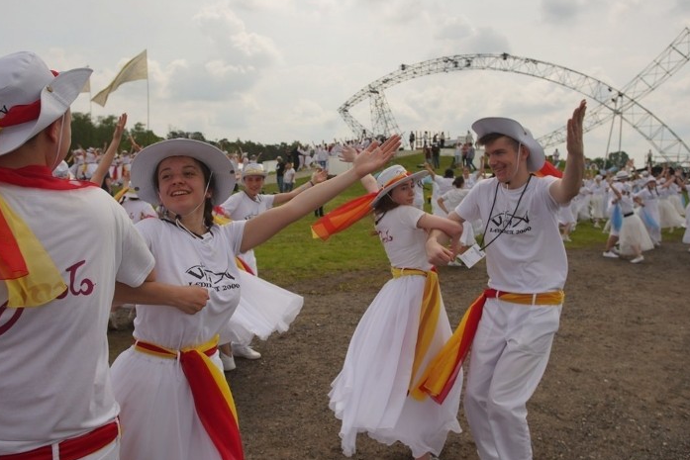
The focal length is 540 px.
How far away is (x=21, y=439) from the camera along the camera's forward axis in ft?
5.39

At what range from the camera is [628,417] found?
206 inches

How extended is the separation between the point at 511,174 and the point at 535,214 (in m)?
0.35

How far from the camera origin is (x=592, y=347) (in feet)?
23.7

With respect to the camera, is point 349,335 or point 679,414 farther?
point 349,335

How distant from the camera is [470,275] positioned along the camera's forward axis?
1219 cm

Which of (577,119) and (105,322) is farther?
(577,119)

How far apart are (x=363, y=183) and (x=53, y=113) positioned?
3287 millimetres

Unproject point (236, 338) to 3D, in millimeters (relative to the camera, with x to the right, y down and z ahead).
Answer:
(-1183, 1183, 5801)

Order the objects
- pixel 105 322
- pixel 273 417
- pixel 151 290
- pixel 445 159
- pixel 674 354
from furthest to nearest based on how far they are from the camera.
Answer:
pixel 445 159
pixel 674 354
pixel 273 417
pixel 151 290
pixel 105 322

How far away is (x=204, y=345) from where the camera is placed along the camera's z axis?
274 cm

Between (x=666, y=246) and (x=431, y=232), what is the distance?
15725 millimetres

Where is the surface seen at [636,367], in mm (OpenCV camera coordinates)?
(3497, 1656, 6556)

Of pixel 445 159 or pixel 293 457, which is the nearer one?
pixel 293 457

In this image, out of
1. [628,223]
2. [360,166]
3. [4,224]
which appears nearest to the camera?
[4,224]

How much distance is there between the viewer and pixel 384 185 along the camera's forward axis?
4.65 metres

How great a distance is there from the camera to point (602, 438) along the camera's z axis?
4.81 metres

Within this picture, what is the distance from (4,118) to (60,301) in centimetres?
59

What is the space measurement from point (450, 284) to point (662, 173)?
1486cm

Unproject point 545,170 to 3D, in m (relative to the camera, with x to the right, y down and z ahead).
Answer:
(1.58, -0.47, 4.28)

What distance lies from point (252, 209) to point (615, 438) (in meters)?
5.15

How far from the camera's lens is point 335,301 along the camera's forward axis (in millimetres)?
9435

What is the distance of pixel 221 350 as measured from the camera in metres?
6.23
